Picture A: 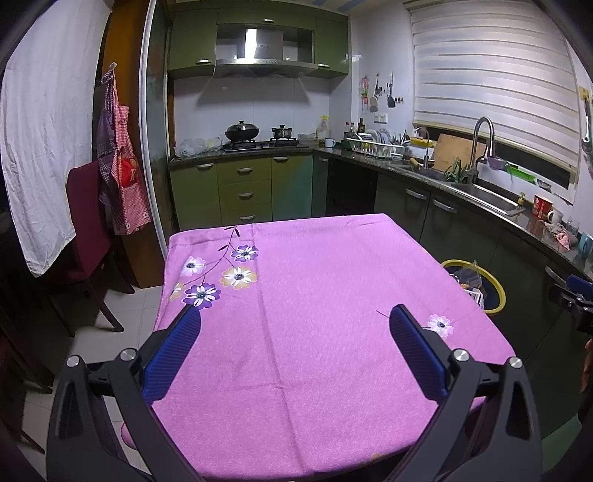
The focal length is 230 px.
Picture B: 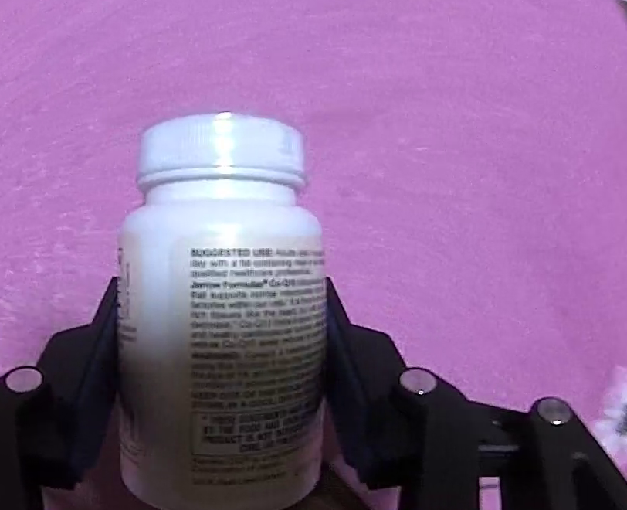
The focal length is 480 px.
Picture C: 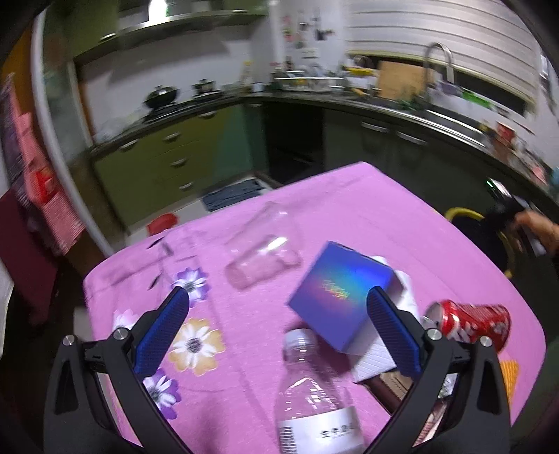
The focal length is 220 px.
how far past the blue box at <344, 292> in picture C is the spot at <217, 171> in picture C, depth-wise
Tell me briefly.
I'd say 1.593 m.
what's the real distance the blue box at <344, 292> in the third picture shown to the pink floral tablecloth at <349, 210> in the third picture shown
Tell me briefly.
Best guess: 0.225 m.
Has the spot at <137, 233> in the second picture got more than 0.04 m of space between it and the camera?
Yes.
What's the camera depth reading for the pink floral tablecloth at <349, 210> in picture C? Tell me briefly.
0.366 m or so.
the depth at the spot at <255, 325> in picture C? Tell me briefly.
0.233 m.
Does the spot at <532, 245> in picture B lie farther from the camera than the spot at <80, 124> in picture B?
Yes.
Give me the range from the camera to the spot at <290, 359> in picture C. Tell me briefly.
It's roughly 0.191 m from the lens.
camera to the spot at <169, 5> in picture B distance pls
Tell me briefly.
That's 0.132 m.
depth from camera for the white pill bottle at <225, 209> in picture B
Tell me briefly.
It's about 0.087 m away.
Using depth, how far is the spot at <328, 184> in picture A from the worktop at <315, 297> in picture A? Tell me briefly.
Approximately 1.576 m.
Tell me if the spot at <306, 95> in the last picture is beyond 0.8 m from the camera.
Yes.
